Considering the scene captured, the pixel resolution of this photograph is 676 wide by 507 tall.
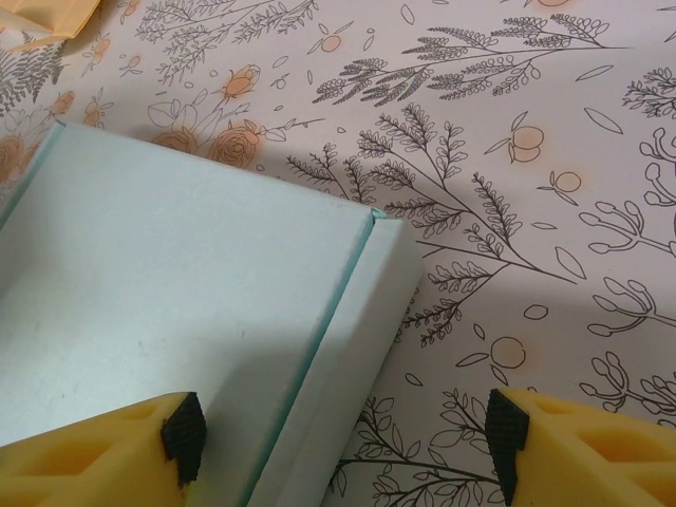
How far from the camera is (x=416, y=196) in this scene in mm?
142

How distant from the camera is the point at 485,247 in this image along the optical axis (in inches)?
5.00

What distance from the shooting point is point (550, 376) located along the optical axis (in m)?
0.109

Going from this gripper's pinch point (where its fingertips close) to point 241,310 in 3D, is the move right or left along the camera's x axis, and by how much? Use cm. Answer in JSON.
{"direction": "left", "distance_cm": 2.6}

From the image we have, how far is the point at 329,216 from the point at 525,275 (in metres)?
0.061

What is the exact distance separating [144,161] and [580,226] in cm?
13.8

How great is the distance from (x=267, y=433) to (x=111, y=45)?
272mm

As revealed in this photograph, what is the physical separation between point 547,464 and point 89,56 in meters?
0.323

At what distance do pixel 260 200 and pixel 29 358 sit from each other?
3.44 inches

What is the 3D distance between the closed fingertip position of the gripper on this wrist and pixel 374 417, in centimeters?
3.3

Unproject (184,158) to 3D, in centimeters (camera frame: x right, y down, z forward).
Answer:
(-5.0, -3.0, 13.1)

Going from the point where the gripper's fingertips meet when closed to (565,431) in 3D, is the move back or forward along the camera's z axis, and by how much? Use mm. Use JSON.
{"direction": "back", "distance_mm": 24}

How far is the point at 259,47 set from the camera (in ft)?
0.662

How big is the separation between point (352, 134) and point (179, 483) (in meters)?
0.128

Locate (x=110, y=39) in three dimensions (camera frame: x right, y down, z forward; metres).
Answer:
(-0.148, -0.137, 0.262)

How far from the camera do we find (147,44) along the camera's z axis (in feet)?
0.794

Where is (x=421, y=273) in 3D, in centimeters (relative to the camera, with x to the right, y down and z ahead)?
(2.5, 0.6, 13.0)

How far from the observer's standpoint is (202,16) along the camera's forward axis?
23.1 cm

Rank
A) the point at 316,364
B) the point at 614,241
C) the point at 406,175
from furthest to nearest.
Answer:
the point at 406,175
the point at 614,241
the point at 316,364

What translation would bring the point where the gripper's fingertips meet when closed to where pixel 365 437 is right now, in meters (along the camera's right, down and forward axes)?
(0.006, 0.019, 0.028)

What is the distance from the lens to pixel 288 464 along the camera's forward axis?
3.52 inches

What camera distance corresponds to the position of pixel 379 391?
12.4 centimetres

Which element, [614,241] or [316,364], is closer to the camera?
[316,364]

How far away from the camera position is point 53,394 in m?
0.117

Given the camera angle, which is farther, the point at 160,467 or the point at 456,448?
the point at 456,448

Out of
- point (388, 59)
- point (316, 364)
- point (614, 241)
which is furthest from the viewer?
point (388, 59)

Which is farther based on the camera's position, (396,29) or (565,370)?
(396,29)
